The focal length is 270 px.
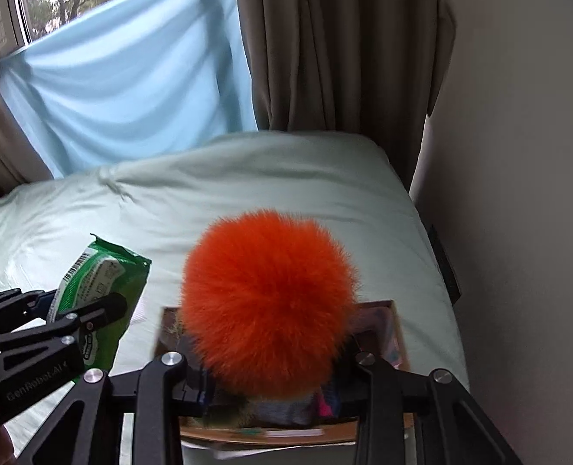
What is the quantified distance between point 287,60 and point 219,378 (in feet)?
2.328

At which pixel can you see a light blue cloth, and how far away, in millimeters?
[126,88], 775 millimeters

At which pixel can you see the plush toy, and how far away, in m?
[268, 305], 0.075 m

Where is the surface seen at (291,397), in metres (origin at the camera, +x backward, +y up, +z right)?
(-0.071, -0.051, 0.002)

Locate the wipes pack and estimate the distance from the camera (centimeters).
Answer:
[109, 273], 13.3 centimeters

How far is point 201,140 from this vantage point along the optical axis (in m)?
0.993

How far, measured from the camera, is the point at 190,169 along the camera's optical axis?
25.79 inches

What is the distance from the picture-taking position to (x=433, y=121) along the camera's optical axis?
65.3 centimetres

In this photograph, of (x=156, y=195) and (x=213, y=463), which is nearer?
(x=213, y=463)

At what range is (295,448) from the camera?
0.274 metres

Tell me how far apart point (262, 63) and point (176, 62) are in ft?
1.262

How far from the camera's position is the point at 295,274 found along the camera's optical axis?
8.0 cm

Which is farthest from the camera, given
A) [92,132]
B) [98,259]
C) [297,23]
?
[92,132]

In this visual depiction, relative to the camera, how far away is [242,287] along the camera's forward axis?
7.9 cm

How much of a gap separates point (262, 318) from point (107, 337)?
0.117 meters

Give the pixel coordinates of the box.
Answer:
(265,434)

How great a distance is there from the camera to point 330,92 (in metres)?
0.699

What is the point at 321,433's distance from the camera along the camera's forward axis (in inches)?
9.32

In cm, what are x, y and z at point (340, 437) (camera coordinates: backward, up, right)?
(-21.4, -21.2, 6.1)

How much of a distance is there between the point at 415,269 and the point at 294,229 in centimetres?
42.8

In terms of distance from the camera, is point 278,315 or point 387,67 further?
point 387,67
